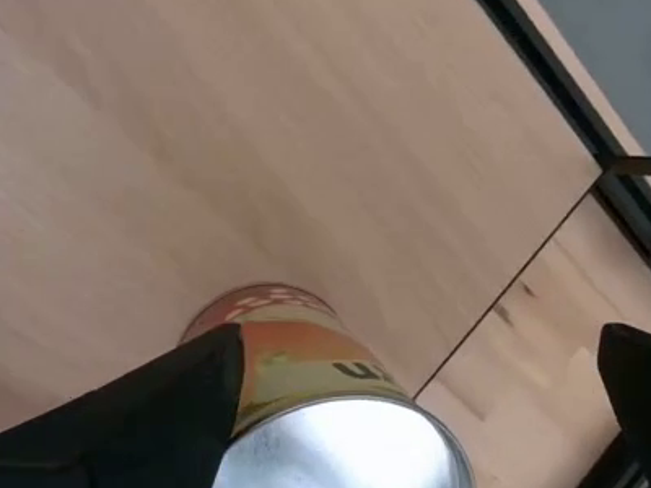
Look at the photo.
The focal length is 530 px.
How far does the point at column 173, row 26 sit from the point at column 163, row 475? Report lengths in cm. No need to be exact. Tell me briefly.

About 16 cm apart.

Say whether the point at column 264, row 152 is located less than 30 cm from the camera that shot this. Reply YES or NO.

YES

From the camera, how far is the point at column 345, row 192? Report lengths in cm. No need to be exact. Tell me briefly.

Around 21 cm.

